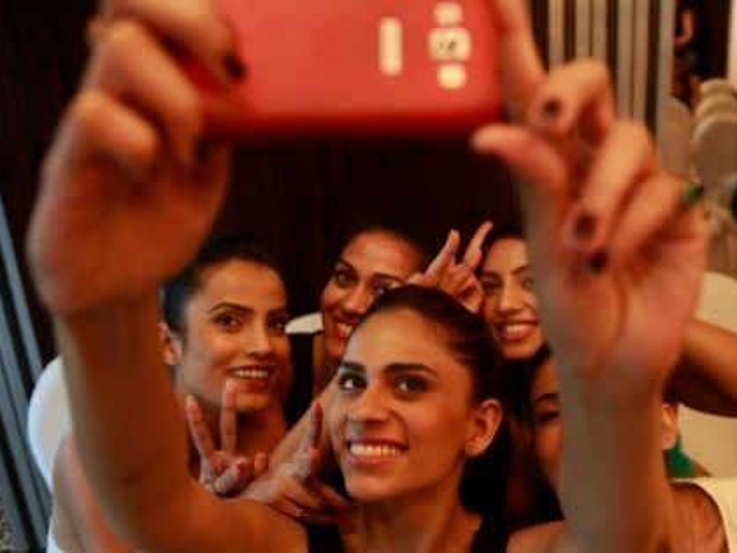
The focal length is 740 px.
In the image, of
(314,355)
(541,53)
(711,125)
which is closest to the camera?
(314,355)

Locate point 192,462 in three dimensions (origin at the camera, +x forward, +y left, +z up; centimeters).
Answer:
(106, 25, -26)

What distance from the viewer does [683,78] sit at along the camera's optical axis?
395 centimetres

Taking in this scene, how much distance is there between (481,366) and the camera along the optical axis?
90 centimetres

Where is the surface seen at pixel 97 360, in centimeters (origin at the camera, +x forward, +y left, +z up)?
(46, 16, -5)

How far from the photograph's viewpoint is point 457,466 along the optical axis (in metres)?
0.85

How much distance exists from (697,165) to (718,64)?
1.99 meters

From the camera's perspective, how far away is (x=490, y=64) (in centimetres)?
42

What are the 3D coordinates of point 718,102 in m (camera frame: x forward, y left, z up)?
(3.69, -1.78, 0.88)

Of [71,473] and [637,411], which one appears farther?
[71,473]

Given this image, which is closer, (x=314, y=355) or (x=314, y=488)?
(x=314, y=488)

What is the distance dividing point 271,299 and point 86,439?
0.65 m

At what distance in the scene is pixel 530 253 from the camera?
44cm

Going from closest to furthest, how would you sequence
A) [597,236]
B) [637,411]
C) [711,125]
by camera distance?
[597,236] → [637,411] → [711,125]

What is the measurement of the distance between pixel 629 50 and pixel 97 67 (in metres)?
1.46

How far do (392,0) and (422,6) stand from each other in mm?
18

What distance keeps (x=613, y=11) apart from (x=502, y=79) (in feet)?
4.21

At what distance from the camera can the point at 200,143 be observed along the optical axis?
16.3 inches

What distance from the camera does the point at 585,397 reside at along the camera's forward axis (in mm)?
449

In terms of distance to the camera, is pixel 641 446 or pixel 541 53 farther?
pixel 541 53

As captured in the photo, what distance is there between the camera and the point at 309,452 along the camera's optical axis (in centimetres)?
86

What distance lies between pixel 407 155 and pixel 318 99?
1329 millimetres

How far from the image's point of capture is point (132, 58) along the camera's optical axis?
1.17 ft
